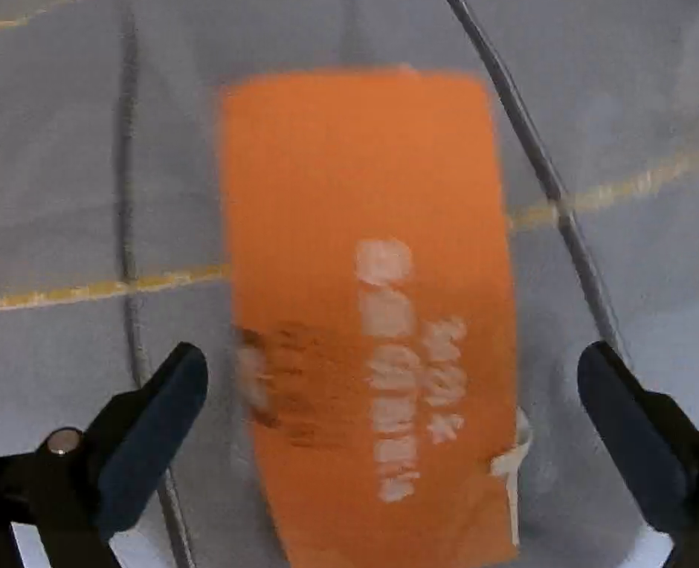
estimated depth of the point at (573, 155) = 5.8 in
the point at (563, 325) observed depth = 5.4 in
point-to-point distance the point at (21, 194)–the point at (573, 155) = 8.7 in
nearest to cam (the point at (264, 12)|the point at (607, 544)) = the point at (607, 544)
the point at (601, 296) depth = 5.4 in
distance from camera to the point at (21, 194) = 6.0 in
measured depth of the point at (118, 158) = 6.0 in
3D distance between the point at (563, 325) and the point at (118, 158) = 6.7 in
